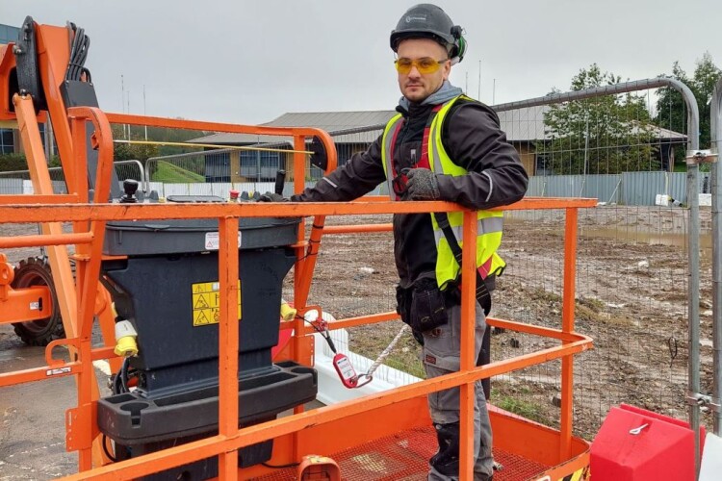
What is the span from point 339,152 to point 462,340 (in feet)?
16.1

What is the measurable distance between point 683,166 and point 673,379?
2903 millimetres

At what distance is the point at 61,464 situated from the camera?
4.36 m

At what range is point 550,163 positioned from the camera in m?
4.98

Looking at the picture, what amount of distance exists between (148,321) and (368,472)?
4.97 feet

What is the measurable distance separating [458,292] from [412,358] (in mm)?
4033

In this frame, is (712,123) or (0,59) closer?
(712,123)

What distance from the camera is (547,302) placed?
916 centimetres

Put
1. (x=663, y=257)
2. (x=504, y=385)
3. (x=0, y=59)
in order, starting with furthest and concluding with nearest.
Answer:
(x=663, y=257) > (x=504, y=385) > (x=0, y=59)

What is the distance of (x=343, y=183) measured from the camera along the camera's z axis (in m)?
3.19

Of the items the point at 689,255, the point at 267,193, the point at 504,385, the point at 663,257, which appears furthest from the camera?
the point at 663,257

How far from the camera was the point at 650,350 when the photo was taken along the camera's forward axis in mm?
7023

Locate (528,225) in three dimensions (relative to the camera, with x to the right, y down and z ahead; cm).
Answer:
(237, -21, 912)

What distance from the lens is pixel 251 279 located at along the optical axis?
9.23 ft

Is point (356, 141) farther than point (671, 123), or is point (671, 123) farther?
point (356, 141)

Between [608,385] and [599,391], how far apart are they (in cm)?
24

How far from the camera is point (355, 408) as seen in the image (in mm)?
2229

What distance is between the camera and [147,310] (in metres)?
2.55

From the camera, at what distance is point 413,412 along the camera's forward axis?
3.90 meters

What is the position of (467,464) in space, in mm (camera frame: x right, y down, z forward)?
(423, 889, 2555)

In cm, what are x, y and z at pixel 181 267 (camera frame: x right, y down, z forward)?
(-73, 11, 261)

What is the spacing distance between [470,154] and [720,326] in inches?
83.1

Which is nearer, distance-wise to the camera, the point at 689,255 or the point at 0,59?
the point at 689,255
